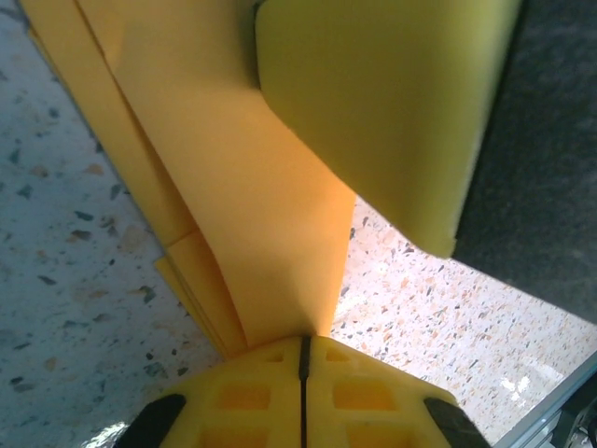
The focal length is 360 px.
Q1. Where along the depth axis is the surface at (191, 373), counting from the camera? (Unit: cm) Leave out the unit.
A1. 7.8

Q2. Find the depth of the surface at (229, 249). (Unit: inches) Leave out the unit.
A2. 2.7

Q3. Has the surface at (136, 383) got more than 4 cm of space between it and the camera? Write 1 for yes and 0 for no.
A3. 1

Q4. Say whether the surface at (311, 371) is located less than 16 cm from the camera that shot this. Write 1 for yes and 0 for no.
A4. 1

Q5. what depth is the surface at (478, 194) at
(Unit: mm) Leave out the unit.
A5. 37

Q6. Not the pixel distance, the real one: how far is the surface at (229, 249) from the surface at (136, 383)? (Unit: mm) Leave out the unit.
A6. 33

